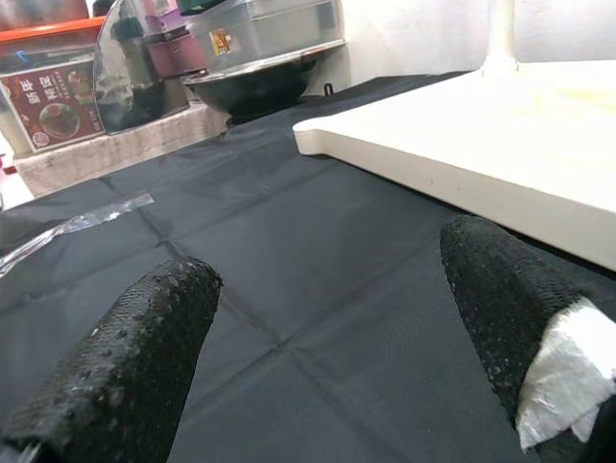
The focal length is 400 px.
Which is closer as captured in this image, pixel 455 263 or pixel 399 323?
pixel 455 263

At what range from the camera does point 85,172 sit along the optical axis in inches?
41.21

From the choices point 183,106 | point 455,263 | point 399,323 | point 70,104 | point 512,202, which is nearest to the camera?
point 455,263

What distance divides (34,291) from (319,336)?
25.3 cm

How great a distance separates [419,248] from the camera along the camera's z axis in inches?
10.48

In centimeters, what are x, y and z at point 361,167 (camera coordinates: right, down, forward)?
(5.7, -6.8, 41.9)

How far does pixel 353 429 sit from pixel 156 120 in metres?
1.156

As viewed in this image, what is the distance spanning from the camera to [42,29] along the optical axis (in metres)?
0.960

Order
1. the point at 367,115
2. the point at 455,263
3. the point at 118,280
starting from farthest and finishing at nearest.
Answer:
the point at 367,115 → the point at 118,280 → the point at 455,263

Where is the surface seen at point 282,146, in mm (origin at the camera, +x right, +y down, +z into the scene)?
(-35, -120, 555)

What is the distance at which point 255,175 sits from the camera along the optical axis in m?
0.467

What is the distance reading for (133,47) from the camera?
109.1 centimetres

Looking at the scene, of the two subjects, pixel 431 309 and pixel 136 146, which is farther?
pixel 136 146

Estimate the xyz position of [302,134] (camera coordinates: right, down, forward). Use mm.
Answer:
(-7, -123, 498)

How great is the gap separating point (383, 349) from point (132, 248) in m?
0.255

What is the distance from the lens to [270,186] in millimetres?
425

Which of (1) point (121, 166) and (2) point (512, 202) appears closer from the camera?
(2) point (512, 202)

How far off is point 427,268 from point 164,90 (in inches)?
44.99

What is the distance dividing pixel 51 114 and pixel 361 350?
111.6cm

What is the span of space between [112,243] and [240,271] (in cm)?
16.5

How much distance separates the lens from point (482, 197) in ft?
0.929

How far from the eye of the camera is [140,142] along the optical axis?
3.621 feet

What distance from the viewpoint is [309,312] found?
230mm
